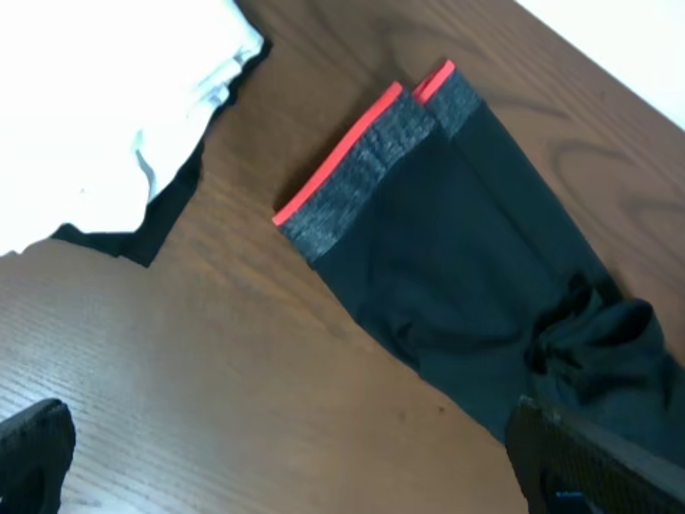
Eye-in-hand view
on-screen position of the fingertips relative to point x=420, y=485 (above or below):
above
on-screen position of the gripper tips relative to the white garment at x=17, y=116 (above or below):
below
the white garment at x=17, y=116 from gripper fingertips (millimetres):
243
